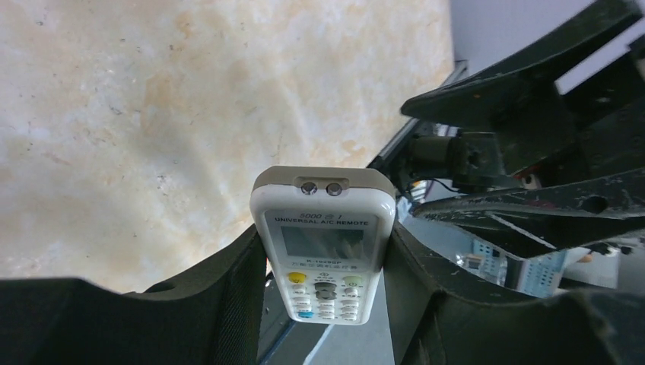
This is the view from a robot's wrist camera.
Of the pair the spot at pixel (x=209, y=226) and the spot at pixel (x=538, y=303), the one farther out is the spot at pixel (x=209, y=226).
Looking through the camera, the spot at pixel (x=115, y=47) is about 18 cm away.
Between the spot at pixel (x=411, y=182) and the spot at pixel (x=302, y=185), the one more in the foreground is the spot at pixel (x=302, y=185).
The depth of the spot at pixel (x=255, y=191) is 11 cm.
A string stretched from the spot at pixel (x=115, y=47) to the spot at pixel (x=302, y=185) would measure 16 cm.
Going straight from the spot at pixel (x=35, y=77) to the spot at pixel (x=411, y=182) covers 43 cm.
